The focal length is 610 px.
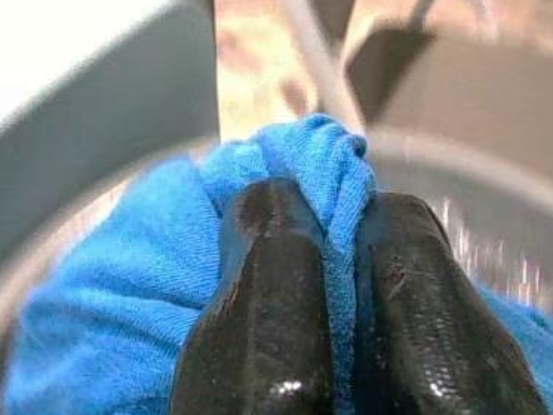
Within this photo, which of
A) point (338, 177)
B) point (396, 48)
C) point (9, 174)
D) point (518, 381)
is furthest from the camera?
point (396, 48)

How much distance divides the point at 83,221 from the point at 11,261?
0.116 feet

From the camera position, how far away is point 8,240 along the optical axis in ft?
0.857

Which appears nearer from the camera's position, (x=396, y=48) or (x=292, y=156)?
(x=292, y=156)

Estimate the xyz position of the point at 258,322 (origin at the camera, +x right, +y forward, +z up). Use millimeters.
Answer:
(-2, 64, -12)

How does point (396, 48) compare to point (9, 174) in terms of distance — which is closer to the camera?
point (9, 174)

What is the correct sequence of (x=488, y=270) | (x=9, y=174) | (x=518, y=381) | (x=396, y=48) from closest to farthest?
(x=518, y=381), (x=9, y=174), (x=488, y=270), (x=396, y=48)

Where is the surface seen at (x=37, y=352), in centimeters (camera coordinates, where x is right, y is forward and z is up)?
(-4.9, 12.3, -2.9)

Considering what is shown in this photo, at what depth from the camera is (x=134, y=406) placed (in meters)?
0.101

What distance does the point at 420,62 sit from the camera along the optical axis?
2.416 ft

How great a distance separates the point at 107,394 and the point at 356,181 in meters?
0.056

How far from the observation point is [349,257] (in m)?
0.085

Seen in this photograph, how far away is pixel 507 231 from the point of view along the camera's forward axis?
33.6 centimetres

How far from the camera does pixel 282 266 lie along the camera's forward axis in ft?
0.227

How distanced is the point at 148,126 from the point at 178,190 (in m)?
0.228

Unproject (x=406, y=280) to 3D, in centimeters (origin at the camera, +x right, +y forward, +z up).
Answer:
(1.5, 6.8, -0.8)

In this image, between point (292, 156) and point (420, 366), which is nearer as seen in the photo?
point (420, 366)

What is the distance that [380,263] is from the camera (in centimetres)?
7.2

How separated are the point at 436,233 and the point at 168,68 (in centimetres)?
28.8

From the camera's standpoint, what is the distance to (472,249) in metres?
0.333

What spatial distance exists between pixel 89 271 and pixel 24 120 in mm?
160

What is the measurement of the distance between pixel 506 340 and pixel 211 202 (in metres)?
0.066

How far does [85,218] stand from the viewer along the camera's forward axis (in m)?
0.280
